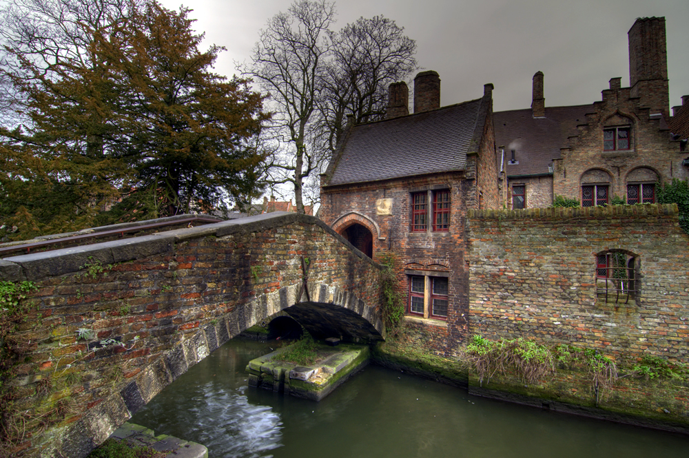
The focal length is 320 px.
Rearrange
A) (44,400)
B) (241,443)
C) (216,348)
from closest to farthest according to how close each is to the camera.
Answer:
(44,400), (216,348), (241,443)

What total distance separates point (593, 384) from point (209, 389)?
978cm

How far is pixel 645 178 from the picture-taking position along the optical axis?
14570 mm

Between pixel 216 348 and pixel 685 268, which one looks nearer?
pixel 216 348

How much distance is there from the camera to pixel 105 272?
3.19m

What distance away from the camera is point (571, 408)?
7.58 m

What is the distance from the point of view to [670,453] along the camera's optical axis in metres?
6.27

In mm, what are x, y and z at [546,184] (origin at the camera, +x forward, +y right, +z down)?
(16594, 10538, -2342)

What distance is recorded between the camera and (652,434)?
22.4 feet

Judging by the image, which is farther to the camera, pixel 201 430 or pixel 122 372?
pixel 201 430

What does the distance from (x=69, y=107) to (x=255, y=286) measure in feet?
22.1

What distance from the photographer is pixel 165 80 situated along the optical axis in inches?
335

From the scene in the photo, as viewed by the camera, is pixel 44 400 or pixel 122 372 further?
pixel 122 372

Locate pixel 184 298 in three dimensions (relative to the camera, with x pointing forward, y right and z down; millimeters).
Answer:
(4055, -2047, 889)

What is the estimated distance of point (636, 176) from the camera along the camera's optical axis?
14.7 meters

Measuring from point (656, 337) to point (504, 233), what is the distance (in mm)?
3845

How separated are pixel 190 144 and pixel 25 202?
3.66 metres

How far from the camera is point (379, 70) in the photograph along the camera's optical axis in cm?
1894

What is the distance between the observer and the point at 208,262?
4344 millimetres

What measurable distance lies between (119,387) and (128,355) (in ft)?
1.03

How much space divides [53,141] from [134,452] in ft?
24.1

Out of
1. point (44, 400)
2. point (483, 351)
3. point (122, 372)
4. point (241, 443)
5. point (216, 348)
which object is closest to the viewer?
point (44, 400)

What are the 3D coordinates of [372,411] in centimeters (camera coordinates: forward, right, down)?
(802, 71, 462)
